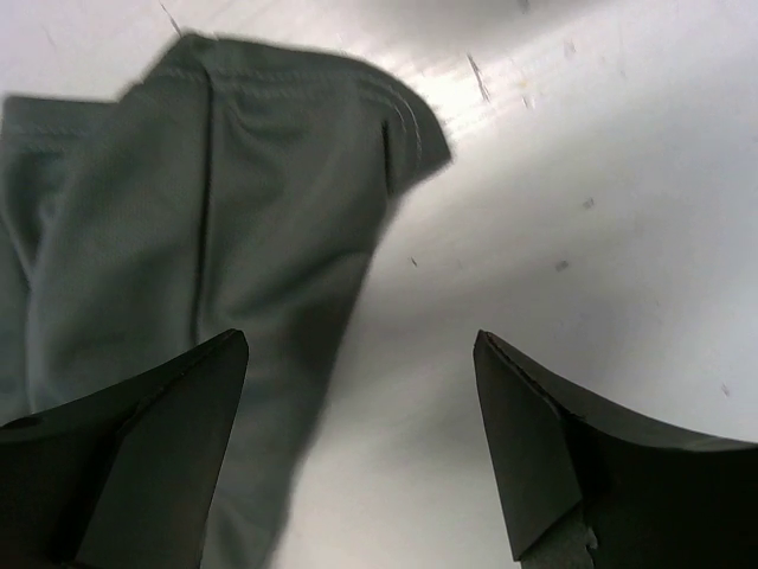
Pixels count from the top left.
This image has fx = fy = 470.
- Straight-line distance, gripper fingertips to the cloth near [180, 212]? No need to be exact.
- Approx. 0.08 m.
